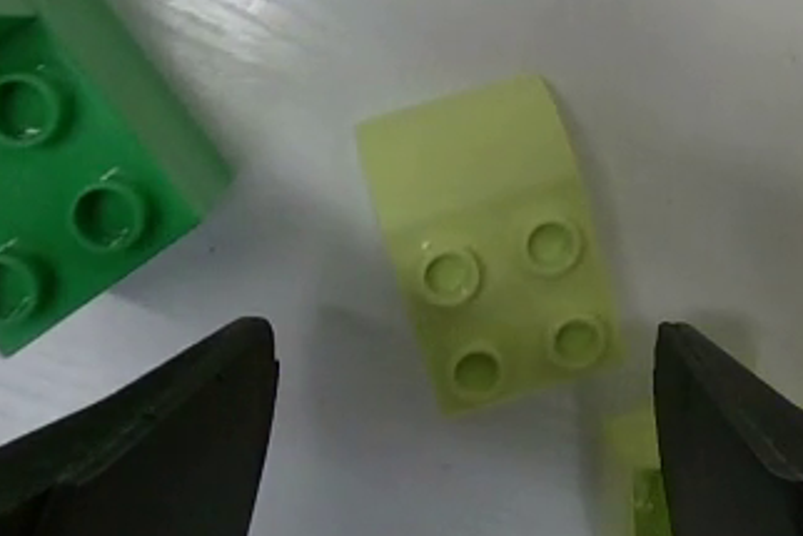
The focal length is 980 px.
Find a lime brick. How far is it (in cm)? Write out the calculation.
Pixel: (485, 218)
Endpoints: (448, 98), (538, 386)
Size in pixels = sqrt((538 - 448)**2 + (386 - 98)**2) = 302 px
Real size ~ 4.8 cm
Distance = focal length * real size / size in pixels = 980 * 4.8 / 302 = 15.6 cm
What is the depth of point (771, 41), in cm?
16.8
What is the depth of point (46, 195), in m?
0.120
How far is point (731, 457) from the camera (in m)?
0.098
